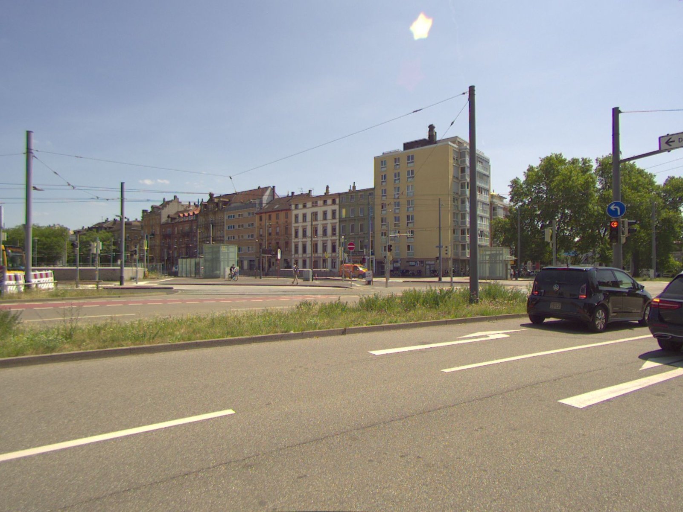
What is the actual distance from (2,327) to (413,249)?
73438 millimetres

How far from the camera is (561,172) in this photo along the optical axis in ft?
221

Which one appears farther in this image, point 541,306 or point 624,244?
point 624,244

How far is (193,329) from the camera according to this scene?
8097 mm

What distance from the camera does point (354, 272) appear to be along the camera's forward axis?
5773 cm

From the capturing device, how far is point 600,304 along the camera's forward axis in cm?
1003

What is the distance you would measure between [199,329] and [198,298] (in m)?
9.10

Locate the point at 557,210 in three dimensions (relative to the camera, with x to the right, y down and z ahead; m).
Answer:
(36.31, -7.38, 72.48)

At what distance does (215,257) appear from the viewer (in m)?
53.1

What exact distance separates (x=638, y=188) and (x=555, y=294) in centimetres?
7676

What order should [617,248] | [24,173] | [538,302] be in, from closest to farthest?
1. [538,302]
2. [24,173]
3. [617,248]

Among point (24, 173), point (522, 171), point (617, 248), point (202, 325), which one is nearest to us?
point (202, 325)

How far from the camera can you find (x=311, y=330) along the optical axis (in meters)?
8.09

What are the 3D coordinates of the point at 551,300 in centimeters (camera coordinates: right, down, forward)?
(499, 101, 1021)

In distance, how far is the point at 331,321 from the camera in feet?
31.6

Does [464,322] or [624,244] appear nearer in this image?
[464,322]

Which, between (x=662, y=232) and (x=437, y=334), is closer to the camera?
(x=437, y=334)

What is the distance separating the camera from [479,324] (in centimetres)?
995

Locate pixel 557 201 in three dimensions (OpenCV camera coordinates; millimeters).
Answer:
(33972, -8284, 67839)

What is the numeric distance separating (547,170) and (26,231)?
242 feet

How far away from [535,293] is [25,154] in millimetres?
21074

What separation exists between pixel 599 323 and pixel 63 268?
45.4m

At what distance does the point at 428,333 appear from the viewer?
875cm
